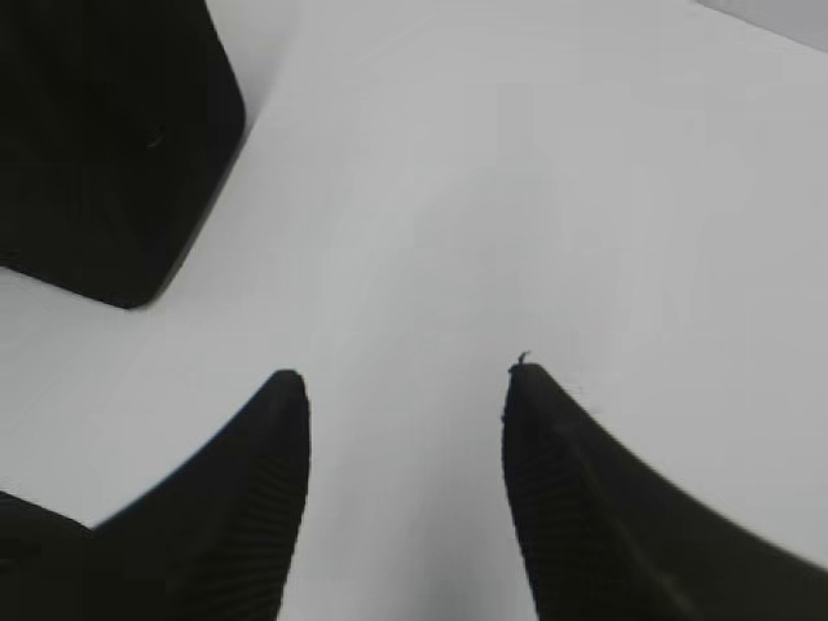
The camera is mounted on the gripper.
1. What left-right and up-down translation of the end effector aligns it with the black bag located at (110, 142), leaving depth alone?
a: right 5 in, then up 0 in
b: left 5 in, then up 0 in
b
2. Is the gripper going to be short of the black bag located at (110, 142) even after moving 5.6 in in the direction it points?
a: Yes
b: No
a
